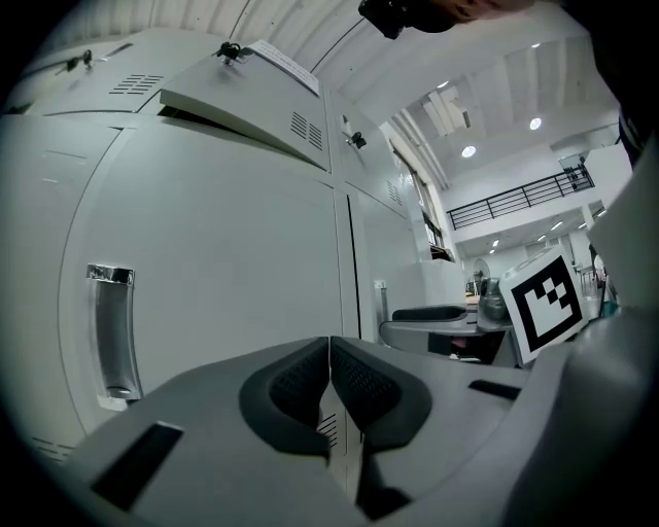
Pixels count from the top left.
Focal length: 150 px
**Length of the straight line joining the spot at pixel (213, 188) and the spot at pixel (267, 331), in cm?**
About 14.2 centimetres, straight-line.

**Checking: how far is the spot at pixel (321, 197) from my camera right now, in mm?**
It's 211 millimetres away.

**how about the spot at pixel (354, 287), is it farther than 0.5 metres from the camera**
no

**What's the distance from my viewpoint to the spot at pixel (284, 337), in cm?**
Roughly 13.7 centimetres.

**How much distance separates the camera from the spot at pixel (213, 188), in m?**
The depth is 0.119 metres.

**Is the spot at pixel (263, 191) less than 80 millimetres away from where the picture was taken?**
no

